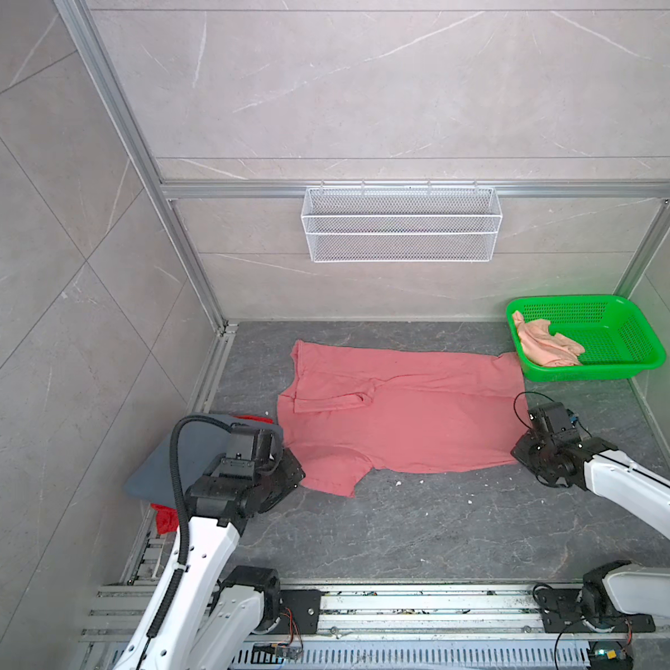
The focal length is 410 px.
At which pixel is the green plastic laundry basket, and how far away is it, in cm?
(556, 339), 113.3 cm
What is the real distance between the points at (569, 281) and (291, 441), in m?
0.88
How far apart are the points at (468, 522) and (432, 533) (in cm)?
8.1
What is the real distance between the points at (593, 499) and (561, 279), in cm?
59.8
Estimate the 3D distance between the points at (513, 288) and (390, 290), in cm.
35.6
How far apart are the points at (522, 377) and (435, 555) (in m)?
0.51
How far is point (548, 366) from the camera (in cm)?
102.1
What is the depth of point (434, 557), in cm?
81.5
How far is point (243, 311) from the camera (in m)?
1.25
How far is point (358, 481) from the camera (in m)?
0.90
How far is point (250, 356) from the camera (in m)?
1.15
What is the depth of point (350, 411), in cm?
103.5
